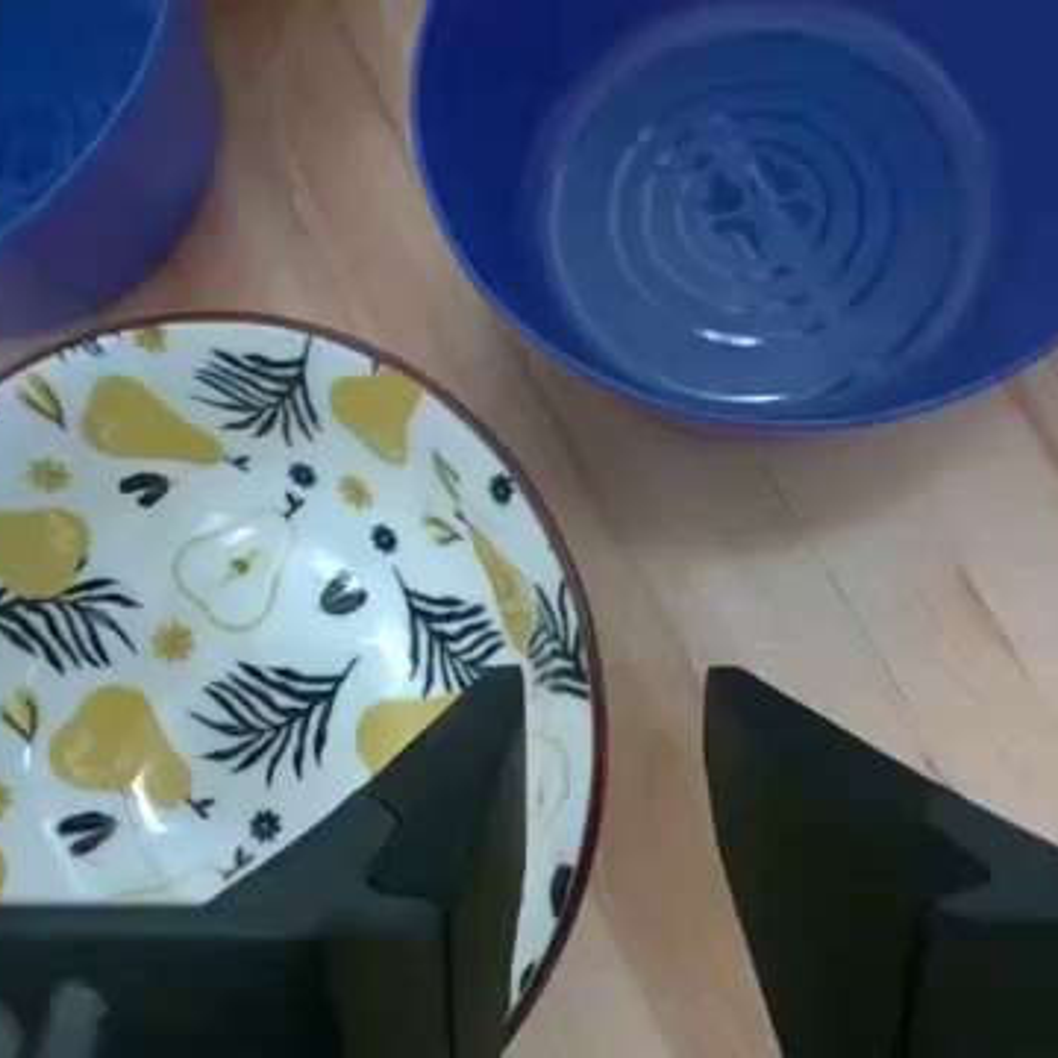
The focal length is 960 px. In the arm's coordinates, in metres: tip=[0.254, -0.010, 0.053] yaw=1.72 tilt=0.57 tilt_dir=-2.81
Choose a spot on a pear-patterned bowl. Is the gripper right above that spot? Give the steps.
Pear-patterned bowl: at (171, 648)
Where the gripper would land: (617, 701)
Error right in the image ≈ -0.082 m
Error up in the image ≈ 0.011 m
Image right, in the arm's axes = (cos(yaw), sin(yaw)) = (cos(1.72), sin(1.72)) = (-0.149, 0.989)
Image up, in the arm's axes = (-sin(yaw), cos(yaw)) = (-0.989, -0.149)
Move = error right * image right + error up * image up = -0.082 * (-0.149, 0.989) + 0.011 * (-0.989, -0.149) = (0.001, -0.083) m
Target = tip + move = (0.254, -0.010) + (0.001, -0.083) = (0.255, -0.093) m
Length of the move = sqrt(0.001^2 + (-0.083)^2) = 0.083 m
Lined up (within 0.02 m)? 0.083 >= 0.02, so no
